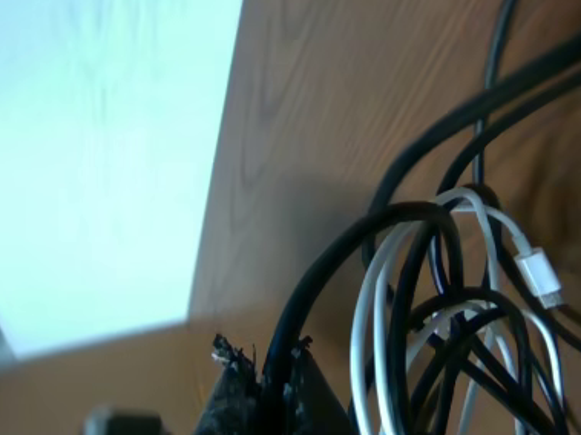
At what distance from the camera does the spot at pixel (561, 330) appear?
About 22 cm.
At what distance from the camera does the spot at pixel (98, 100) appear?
About 53 cm.
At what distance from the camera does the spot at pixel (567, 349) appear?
About 22 cm.
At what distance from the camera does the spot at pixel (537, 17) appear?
About 21 cm.
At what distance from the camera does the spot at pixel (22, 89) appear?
About 49 cm.
